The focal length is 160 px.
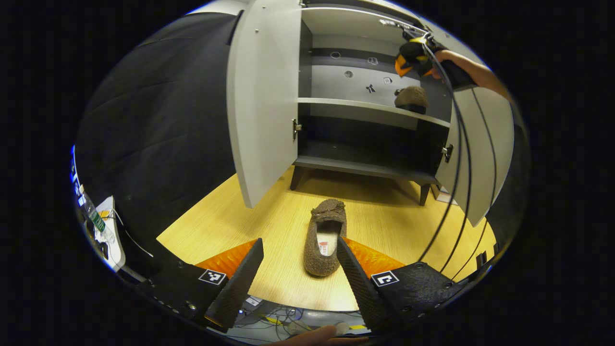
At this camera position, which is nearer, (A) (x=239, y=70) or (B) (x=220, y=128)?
(A) (x=239, y=70)

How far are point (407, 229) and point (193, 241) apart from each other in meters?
0.567

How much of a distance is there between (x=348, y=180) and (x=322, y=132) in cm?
25.4

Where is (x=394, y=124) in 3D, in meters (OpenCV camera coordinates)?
(0.377, -0.247, 0.552)

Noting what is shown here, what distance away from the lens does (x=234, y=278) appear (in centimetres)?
6.7

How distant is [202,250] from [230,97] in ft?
1.178

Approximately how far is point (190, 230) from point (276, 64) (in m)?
0.493

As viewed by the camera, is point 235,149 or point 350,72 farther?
point 350,72

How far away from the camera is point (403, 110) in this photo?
11.84 inches

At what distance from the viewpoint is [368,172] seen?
41.0 centimetres

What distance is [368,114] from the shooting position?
55.4 centimetres

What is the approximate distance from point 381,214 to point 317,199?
20.7 centimetres

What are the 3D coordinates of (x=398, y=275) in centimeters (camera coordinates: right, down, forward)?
(5.5, 6.8, 6.0)

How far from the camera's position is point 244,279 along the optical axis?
7.9 cm

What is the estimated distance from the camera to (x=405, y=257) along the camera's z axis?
254 mm

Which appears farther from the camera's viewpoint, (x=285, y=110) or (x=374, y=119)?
(x=374, y=119)

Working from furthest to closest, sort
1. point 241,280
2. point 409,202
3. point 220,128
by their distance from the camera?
point 220,128 > point 409,202 > point 241,280

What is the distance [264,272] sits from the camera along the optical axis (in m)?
0.237

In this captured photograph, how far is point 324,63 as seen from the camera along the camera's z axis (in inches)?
18.26

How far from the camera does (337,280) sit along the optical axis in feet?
0.738

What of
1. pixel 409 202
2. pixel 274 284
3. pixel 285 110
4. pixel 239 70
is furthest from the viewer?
pixel 409 202

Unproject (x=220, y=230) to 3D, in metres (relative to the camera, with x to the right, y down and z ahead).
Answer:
(-0.219, 0.161, 0.324)

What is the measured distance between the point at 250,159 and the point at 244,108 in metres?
0.085
